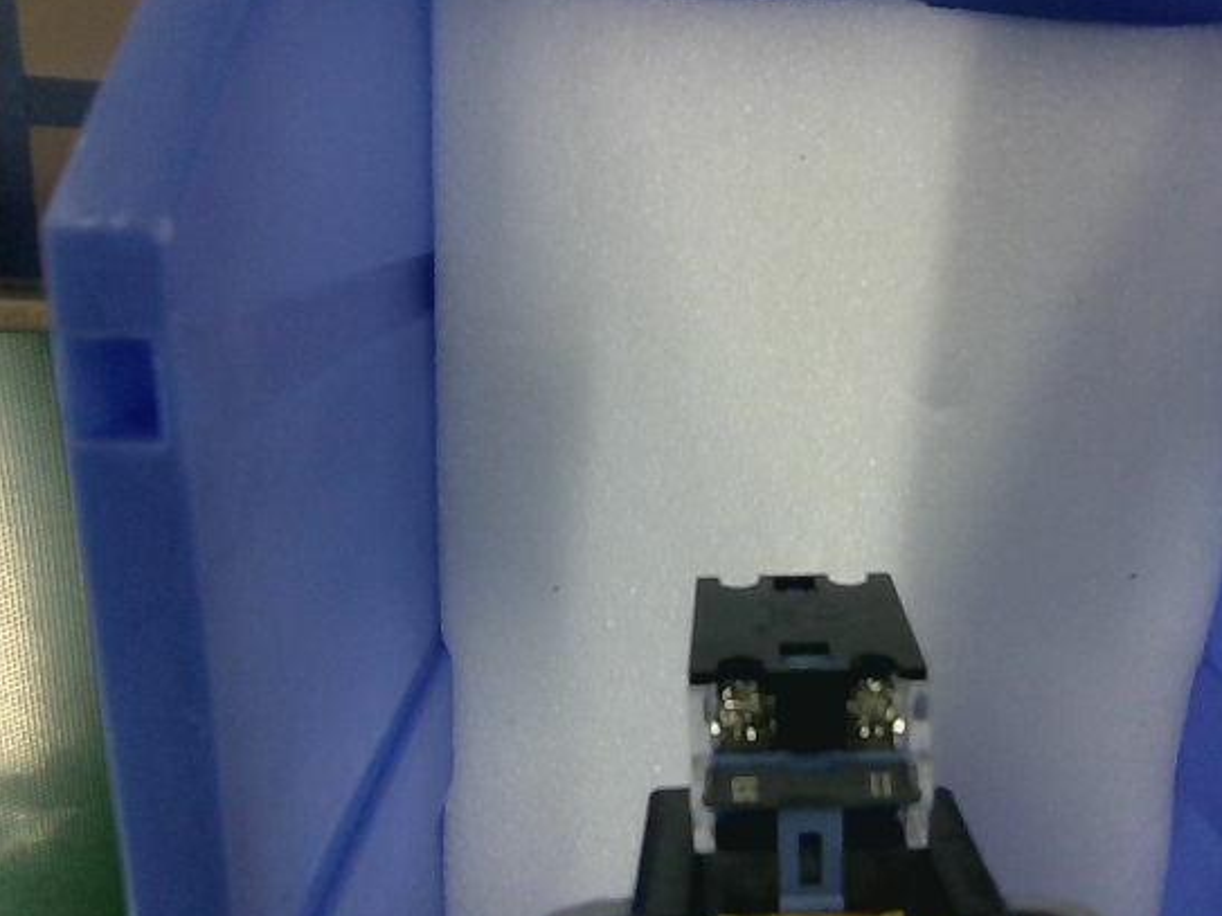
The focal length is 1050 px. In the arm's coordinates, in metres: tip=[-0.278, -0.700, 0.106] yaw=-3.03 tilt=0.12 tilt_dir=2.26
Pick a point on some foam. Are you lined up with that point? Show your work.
Foam: pixel (849, 284)
Spot straight below the gripper: (799, 851)
Gap right in the image ≈ 0.022 m
Gap up in the image ≈ 0.083 m
Image right, in the arm's axes = (cos(yaw), sin(yaw)) = (cos(-3.03), sin(-3.03)) = (-0.994, -0.111)
Image up, in the arm's axes = (-sin(yaw), cos(yaw)) = (0.111, -0.994)
Move = gap right × image right + gap up × image up = 0.022 × (-0.994, -0.111) + 0.083 × (0.111, -0.994) = (-0.013, -0.085) m
Target = tip + move = (-0.278, -0.700) + (-0.013, -0.085) = (-0.291, -0.785) m
Distance to move = √((-0.013)² + (-0.085)²) = 0.086 m
Lined up (within 0.02 m)? 0.086 ≥ 0.02, so no
